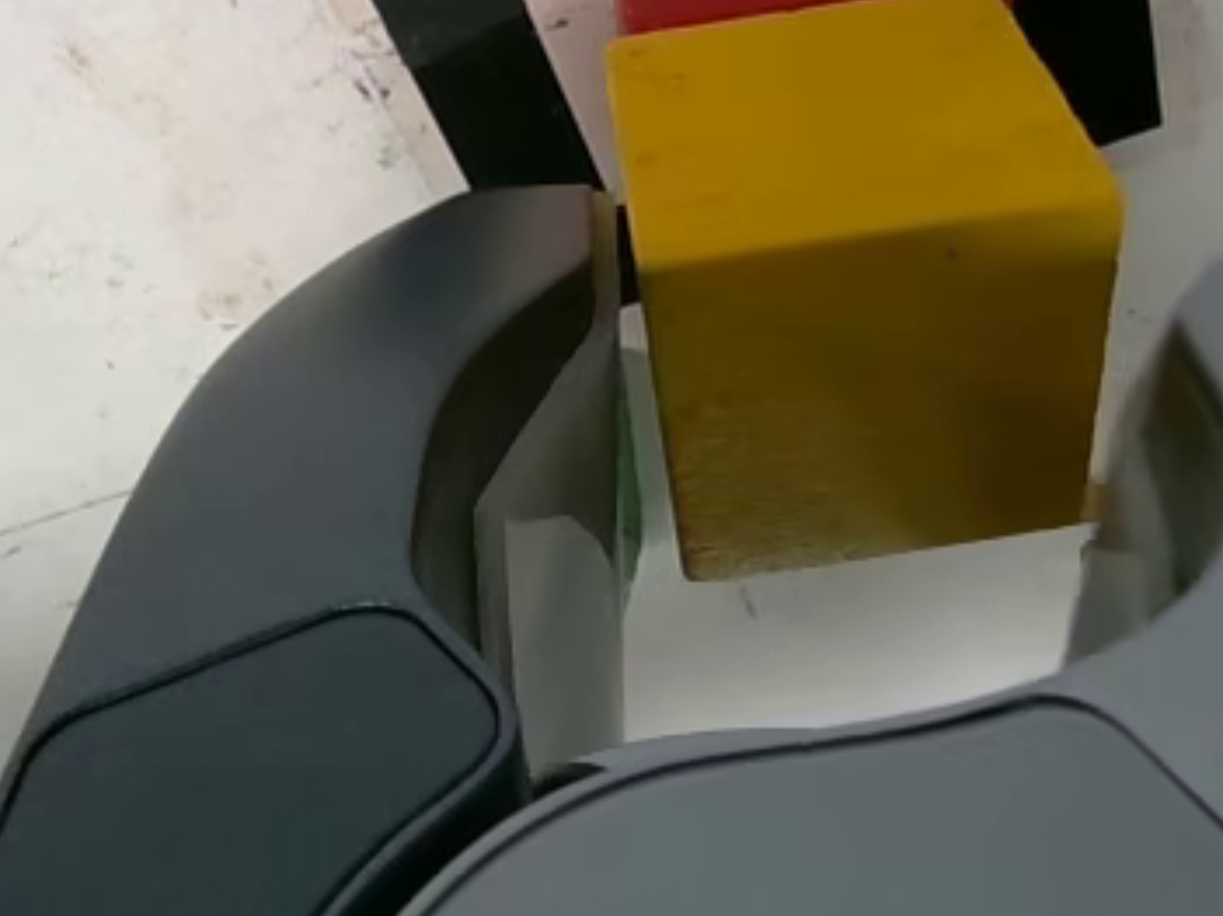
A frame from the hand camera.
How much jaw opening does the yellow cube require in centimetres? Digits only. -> 3.6
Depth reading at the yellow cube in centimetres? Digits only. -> 10.6
